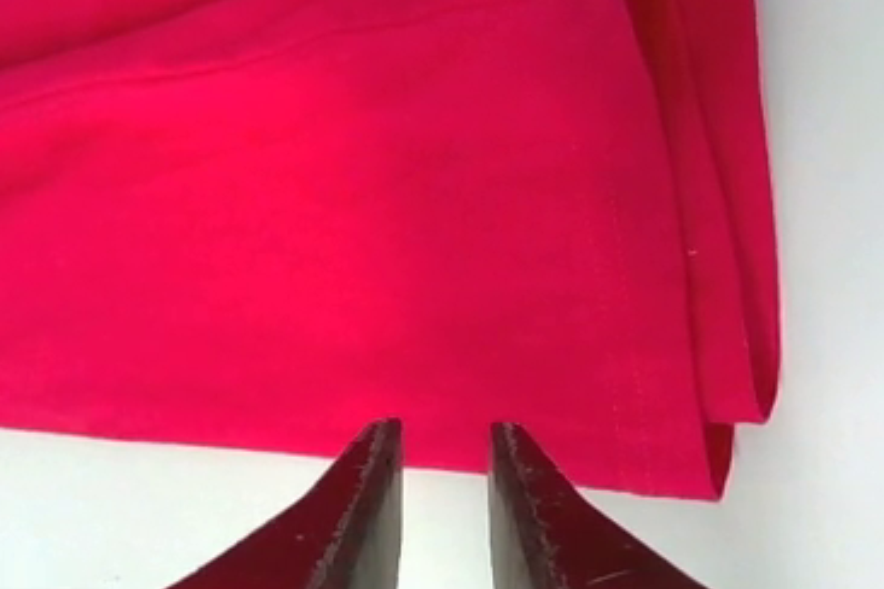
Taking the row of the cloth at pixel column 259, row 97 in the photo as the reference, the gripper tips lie below it.
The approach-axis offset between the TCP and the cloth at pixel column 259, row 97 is 11.1 centimetres.
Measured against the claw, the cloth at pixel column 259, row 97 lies left.
